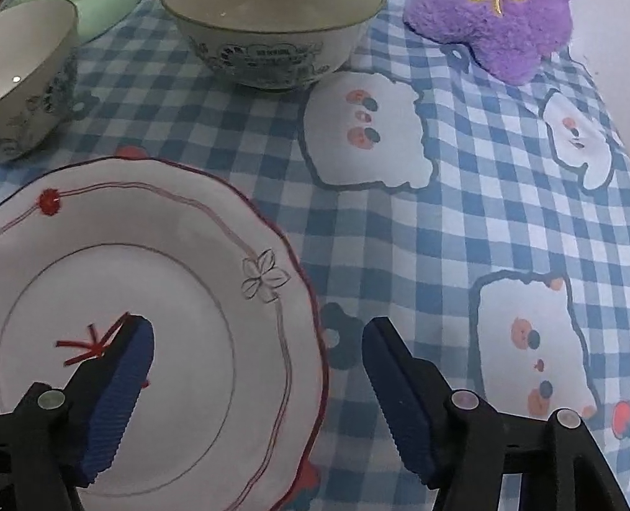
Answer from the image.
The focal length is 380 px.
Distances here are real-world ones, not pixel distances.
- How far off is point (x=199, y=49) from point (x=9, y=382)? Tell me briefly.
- Somewhere around 192 millimetres.
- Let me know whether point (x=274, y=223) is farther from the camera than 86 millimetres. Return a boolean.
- True
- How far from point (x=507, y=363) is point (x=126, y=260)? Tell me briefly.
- Roughly 188 millimetres.
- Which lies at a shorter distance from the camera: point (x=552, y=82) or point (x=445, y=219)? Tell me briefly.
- Point (x=445, y=219), I think.
